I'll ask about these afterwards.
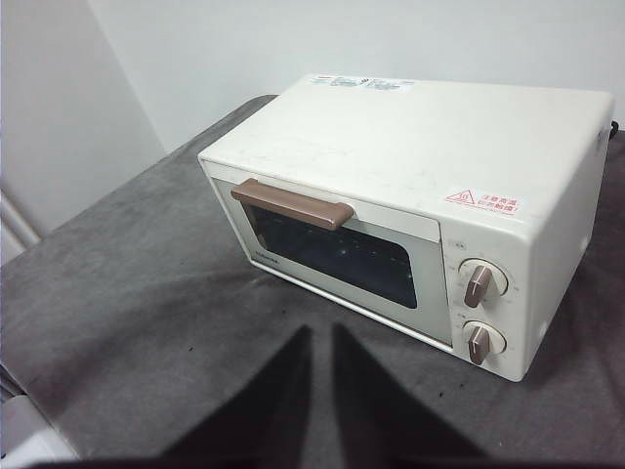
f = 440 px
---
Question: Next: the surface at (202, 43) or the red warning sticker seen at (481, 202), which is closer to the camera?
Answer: The red warning sticker seen at (481, 202).

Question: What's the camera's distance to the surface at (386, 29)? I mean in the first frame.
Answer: 32.2 inches.

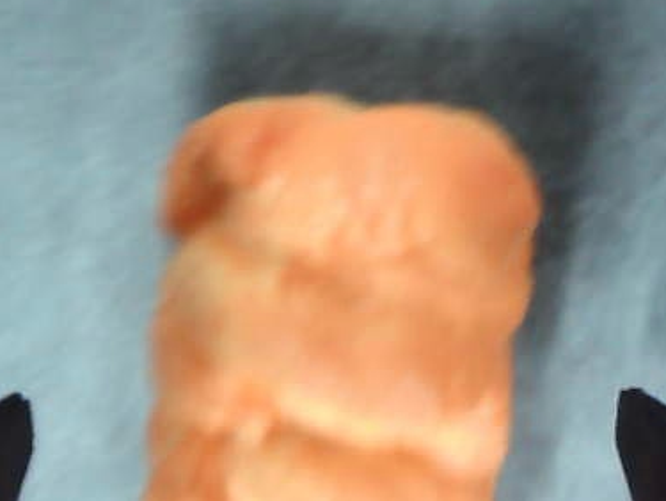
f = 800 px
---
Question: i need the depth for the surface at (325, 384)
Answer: 4.1 inches.

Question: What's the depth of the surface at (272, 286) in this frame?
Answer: 4.2 inches.

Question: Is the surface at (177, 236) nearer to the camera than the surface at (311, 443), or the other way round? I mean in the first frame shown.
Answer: The surface at (311, 443).

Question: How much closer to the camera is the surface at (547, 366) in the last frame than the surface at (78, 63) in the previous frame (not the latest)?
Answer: 48.6 inches.

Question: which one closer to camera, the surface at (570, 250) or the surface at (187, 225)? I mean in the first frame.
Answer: The surface at (570, 250).

